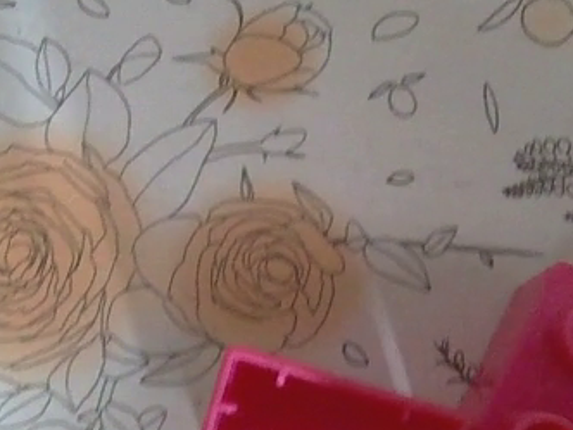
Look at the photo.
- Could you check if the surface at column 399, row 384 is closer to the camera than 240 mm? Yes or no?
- Yes
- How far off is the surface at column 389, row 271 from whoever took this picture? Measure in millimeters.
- 109 mm
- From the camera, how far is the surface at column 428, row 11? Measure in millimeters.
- 121 mm
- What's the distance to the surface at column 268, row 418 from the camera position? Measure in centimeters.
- 8.6 cm
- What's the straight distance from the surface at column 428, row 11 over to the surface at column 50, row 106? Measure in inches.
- 2.7 in
